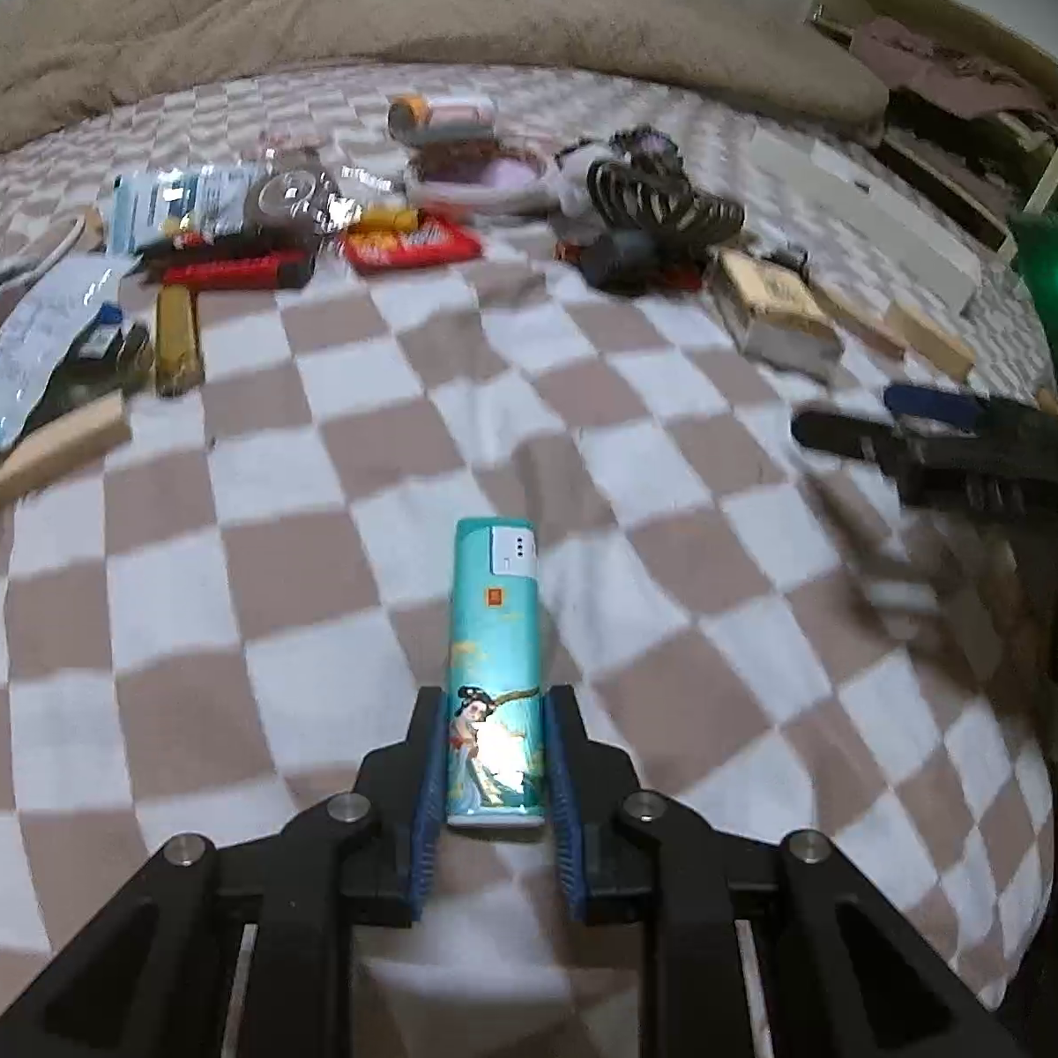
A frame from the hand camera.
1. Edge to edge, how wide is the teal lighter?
2.0 cm
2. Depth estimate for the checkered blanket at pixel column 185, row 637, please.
12.7 cm
